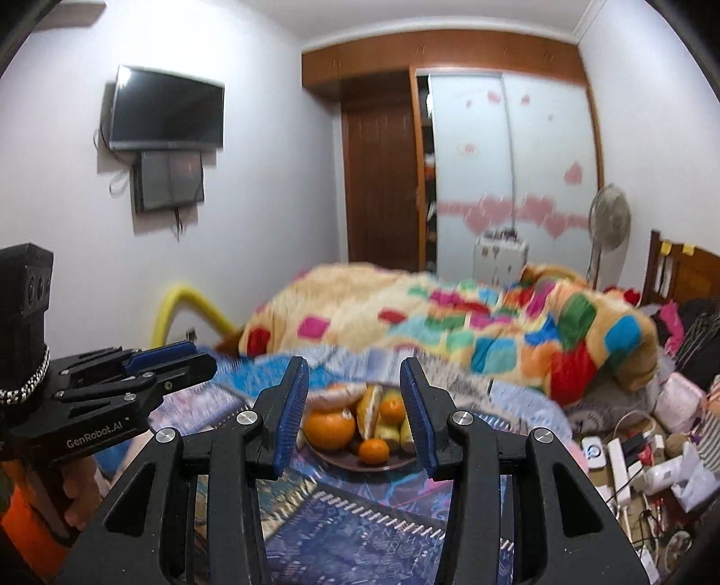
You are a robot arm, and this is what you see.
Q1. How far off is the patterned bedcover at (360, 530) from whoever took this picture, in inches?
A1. around 8.5 in

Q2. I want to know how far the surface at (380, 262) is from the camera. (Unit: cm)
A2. around 297.0 cm

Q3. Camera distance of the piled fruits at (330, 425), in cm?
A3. around 31.3 cm

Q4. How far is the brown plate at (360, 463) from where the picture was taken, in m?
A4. around 0.300 m

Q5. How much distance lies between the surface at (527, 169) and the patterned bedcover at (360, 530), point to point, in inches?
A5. around 89.1 in

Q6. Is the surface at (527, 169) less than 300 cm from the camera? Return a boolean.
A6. true

